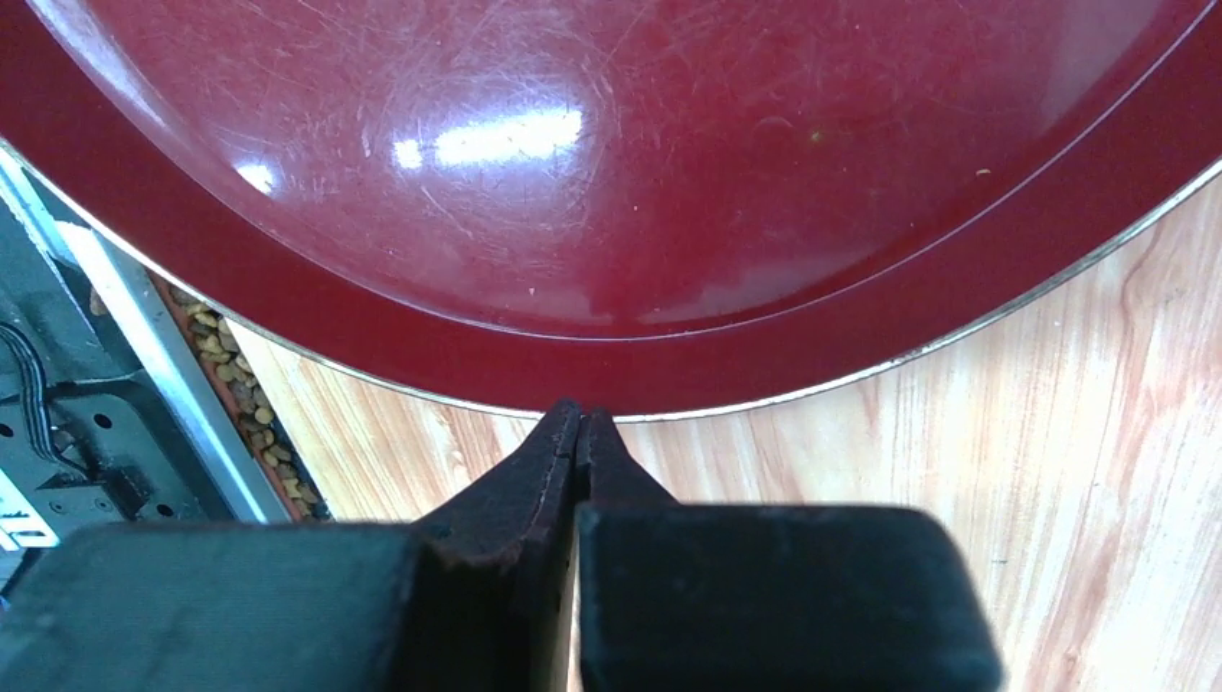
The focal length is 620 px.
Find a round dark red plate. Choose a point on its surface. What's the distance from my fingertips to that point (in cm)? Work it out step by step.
Where the fingertips would meet: pixel (580, 417), depth ≈ 14.9 cm
Round dark red plate: pixel (639, 205), depth ≈ 15.1 cm
Ahead = object depth - fingertip depth = 15.1 - 14.9 = 0.2 cm
Right of the fingertips ≈ 1.4 cm
Down from the fingertips ≈ -5.1 cm
Straight-line distance = √(ahead² + right² + down²) = √(0.2² + 1.4² + (-5.1)²) = 5.3 cm
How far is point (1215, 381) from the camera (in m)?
0.162
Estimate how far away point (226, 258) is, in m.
0.155
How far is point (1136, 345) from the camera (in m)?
0.160
